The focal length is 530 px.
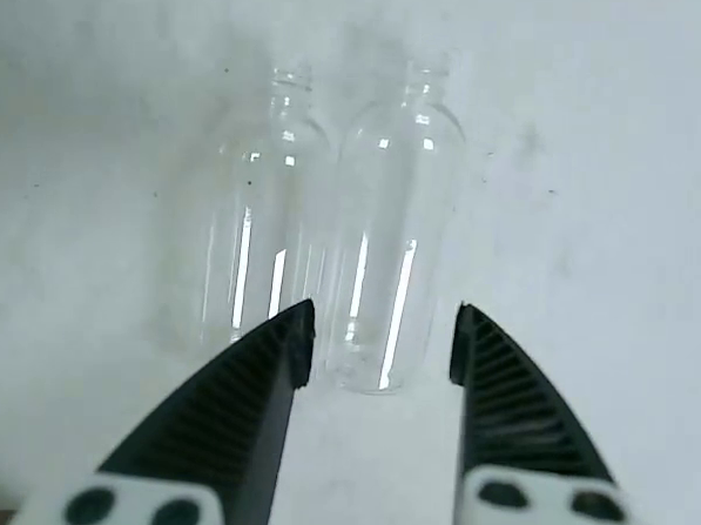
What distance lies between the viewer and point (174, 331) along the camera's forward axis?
19.7 centimetres

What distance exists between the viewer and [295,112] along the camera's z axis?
19.1 centimetres

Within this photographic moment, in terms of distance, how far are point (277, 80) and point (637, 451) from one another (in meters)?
0.235

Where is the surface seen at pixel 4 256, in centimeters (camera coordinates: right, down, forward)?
(-11.7, -0.2, 18.1)

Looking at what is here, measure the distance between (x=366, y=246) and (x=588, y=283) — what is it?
10.2 cm

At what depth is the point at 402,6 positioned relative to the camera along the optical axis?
0.625ft

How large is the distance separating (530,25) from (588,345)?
137mm

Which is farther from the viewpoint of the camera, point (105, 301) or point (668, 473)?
point (668, 473)

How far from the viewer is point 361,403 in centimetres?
21.8

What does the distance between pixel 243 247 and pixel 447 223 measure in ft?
0.264

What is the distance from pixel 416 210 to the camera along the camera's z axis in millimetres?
207

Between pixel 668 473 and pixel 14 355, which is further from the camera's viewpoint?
pixel 668 473

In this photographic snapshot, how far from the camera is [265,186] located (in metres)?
0.194

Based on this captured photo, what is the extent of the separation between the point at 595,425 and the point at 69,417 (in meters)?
0.223

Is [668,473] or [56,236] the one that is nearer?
[56,236]

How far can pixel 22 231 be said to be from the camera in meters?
0.180

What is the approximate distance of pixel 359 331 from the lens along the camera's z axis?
21.2 centimetres

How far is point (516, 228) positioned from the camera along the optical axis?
217 mm

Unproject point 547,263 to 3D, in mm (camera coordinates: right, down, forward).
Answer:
(84, 1, 224)

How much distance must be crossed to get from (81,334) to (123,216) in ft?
0.148

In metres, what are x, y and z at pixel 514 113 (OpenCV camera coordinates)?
(0.064, -0.058, 0.207)
